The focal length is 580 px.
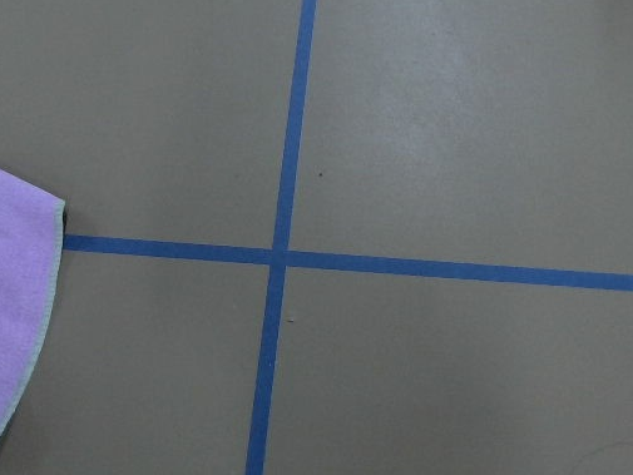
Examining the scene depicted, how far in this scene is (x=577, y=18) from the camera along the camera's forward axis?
1.292 feet

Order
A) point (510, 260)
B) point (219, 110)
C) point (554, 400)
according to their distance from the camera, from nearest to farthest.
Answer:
point (554, 400), point (510, 260), point (219, 110)

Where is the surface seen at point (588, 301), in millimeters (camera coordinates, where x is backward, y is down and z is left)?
(-344, 38, -163)

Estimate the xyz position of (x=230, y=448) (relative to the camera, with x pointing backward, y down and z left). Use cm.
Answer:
(-33.1, 11.9, 4.9)

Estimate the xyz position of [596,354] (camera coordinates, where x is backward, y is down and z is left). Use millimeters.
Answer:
(-336, 68, -163)

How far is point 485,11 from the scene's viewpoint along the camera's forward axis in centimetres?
39.8

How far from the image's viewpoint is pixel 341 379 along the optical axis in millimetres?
338

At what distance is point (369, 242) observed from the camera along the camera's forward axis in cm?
35.9

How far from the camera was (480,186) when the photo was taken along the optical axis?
36.5cm

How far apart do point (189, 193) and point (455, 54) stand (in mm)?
201

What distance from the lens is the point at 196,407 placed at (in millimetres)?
338

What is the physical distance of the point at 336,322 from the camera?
1.138ft

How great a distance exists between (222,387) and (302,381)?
0.153 feet

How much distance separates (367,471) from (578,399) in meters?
0.127

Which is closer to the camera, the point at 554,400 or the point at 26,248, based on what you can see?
the point at 554,400

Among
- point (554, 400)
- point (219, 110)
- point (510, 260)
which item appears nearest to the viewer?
point (554, 400)

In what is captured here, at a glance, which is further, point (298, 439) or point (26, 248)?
point (26, 248)

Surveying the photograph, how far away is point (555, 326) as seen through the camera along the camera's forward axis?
0.341 metres

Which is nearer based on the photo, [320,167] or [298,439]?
[298,439]

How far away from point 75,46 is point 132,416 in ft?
0.825

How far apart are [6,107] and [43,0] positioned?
85 mm

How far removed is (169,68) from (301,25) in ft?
0.312

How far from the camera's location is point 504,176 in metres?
0.366
